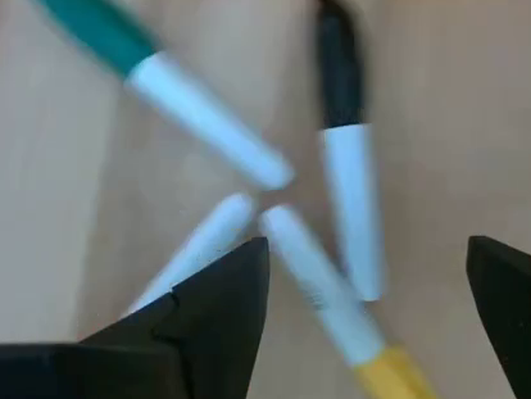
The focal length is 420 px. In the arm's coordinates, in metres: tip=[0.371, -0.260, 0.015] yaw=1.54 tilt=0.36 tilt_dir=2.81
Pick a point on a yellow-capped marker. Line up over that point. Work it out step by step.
Yellow-capped marker: at (336, 322)
Where the gripper would land: (357, 244)
Error right in the picture: about -0.006 m
Error up in the picture: about -0.021 m
Picture right, in the arm's axes = (cos(yaw), sin(yaw)) = (cos(1.54), sin(1.54)) = (0.031, 1.000)
Picture up, in the arm's axes = (-sin(yaw), cos(yaw)) = (-1.000, 0.031)
Move = error right * picture right + error up * picture up = -0.006 * (0.031, 1.000) + (-0.021) * (-1.000, 0.031) = (0.021, -0.007) m
Goal = tip + move = (0.371, -0.260) + (0.021, -0.007) = (0.392, -0.267) m
Distance to move = sqrt(0.021^2 + (-0.007)^2) = 0.022 m
Lined up already (within 0.02 m)? 0.022 >= 0.02, so no
